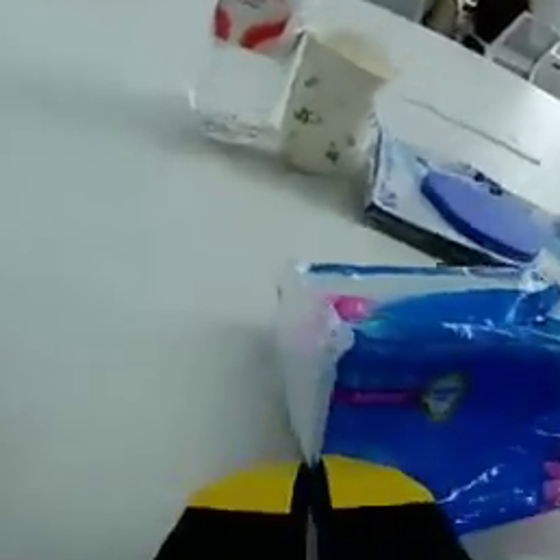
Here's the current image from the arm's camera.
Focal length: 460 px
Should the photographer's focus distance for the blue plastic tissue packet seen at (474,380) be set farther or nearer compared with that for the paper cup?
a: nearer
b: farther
a: nearer
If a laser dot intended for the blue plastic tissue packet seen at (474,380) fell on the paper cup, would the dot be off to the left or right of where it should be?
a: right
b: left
b: left
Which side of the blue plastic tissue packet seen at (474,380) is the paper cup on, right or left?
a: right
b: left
b: left
